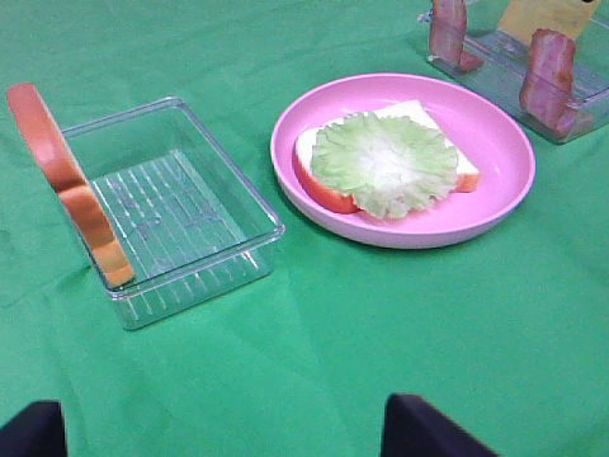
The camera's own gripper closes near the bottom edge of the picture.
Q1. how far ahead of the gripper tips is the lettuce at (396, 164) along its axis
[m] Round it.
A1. 0.40 meters in the pointing direction.

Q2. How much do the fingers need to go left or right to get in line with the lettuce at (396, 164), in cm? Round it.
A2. Just about 15 centimeters to the right.

